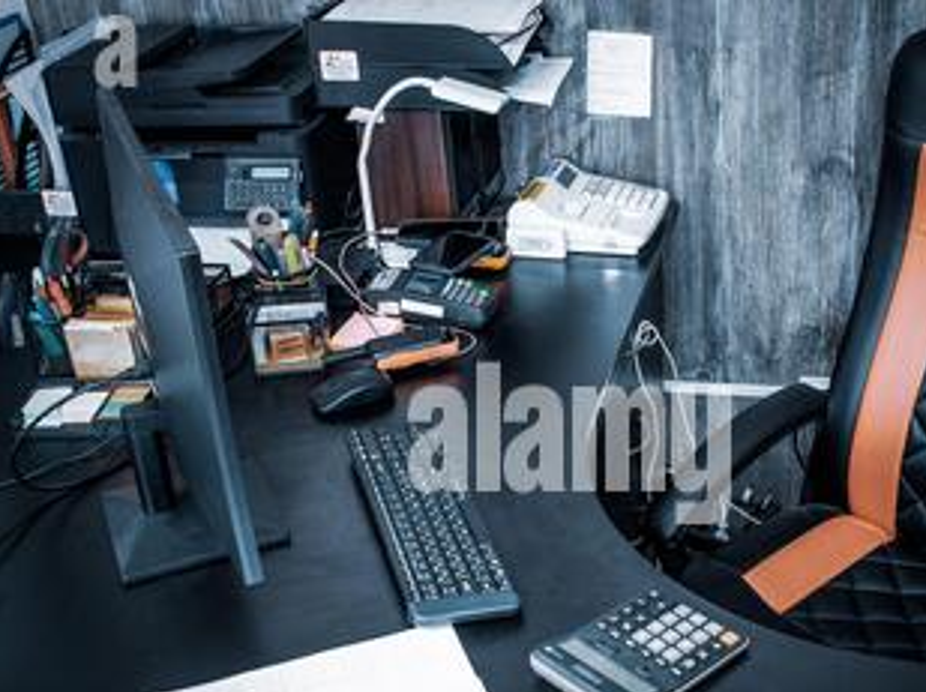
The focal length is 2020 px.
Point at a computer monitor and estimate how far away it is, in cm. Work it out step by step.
Location: (181, 390)
Edges: (109, 91), (199, 564)
Span in pixels = √((199 − 109)² + (564 − 91)²) = 481 px
True span ≈ 38.5 cm
Depth = focal length × true span / span in pixels = 2020 × 38.5 / 481 = 161.7 cm
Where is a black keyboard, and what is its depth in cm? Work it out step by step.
Location: (430, 534)
Edges: (361, 429), (483, 618)
Span in pixels = √((483 − 361)² + (618 − 429)²) = 225 px
True span ≈ 19.1 cm
Depth = focal length × true span / span in pixels = 2020 × 19.1 / 225 = 171.5 cm
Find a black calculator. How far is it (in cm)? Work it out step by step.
Location: (636, 657)
Edges: (543, 678), (744, 636)
Span in pixels = √((744 − 543)² + (678 − 636)²) = 205 px
True span ≈ 16.0 cm
Depth = focal length × true span / span in pixels = 2020 × 16.0 / 205 = 157.7 cm
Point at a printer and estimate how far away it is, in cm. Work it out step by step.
Location: (214, 127)
Edges: (52, 103), (355, 145)
Span in pixels = √((355 − 52)² + (145 − 103)²) = 306 px
True span ≈ 34.2 cm
Depth = focal length × true span / span in pixels = 2020 × 34.2 / 306 = 225.8 cm
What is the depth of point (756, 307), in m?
2.491
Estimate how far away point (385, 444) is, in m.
1.862
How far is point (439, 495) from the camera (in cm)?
177.9
